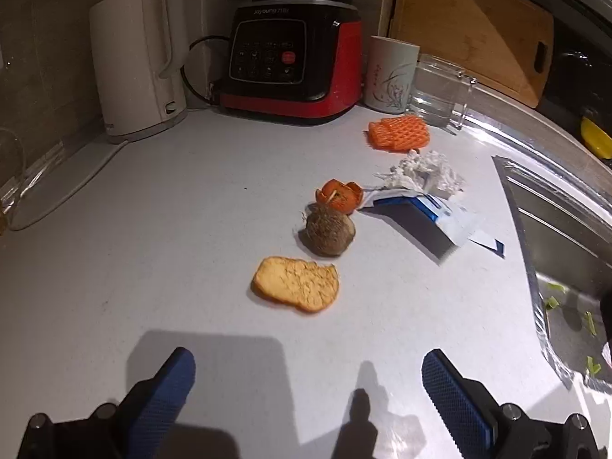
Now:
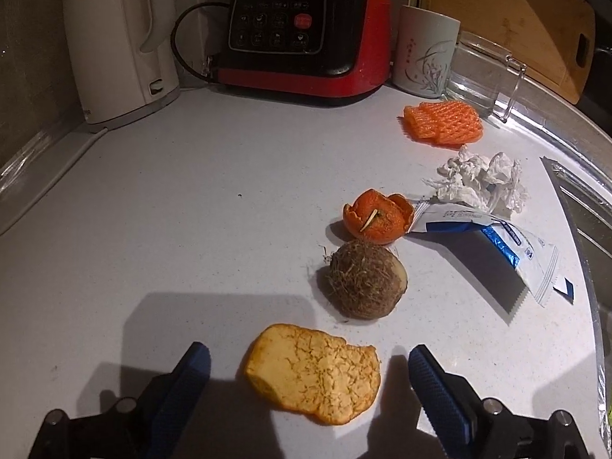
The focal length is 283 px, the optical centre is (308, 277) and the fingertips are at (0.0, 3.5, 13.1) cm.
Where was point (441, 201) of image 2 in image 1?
[387, 188]
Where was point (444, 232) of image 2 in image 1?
[386, 205]
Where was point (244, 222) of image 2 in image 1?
[247, 205]
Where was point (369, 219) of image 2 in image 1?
[331, 196]
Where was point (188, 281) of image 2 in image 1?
[204, 244]
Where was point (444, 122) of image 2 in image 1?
[398, 132]
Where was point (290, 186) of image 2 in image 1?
[279, 182]
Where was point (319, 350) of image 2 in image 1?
[300, 271]
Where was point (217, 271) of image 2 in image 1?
[227, 236]
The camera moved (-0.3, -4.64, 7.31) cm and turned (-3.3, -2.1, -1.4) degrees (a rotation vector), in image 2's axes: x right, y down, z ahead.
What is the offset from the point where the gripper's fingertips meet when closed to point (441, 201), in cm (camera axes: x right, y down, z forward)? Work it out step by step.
Same point in image 1: (387, 188)
Lens distortion: too large to triangulate
Estimated depth: about 17.3 cm
Right of the camera: about 9.1 cm
Down from the camera: about -5.2 cm
Offset = (right, down, depth) - fingertips = (9.1, -5.2, 17.3) - (0.0, 3.5, 13.1) = (9.1, -8.7, 4.2) cm
Would closing now pinch that exact spot? no
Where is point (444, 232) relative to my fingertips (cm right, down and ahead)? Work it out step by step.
Same point in image 1: (386, 205)
Lens distortion: too large to triangulate
Estimated depth: about 16.7 cm
Right of the camera: about 8.9 cm
Down from the camera: about -2.9 cm
Offset = (right, down, depth) - fingertips = (8.9, -2.9, 16.7) - (0.0, 3.5, 13.1) = (8.9, -6.4, 3.6) cm
Would closing now pinch that exact spot? no
